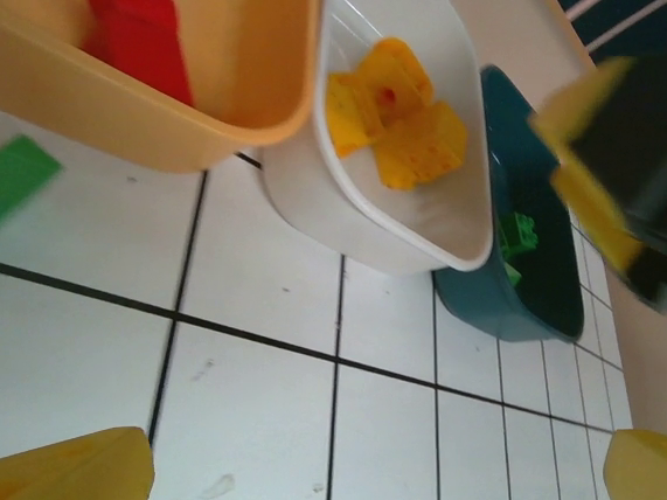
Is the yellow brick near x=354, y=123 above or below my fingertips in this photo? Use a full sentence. The yellow brick near x=354, y=123 appears above the fingertips in the photo.
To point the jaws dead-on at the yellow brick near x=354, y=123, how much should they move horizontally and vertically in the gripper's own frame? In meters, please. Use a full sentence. The alignment correction needed for the yellow brick near x=354, y=123 in the end effector's frame is 0.013 meters to the left and 0.034 meters up.
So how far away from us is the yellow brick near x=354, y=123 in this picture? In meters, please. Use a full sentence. From the viewpoint of this photo, the yellow brick near x=354, y=123 is 0.288 meters away.
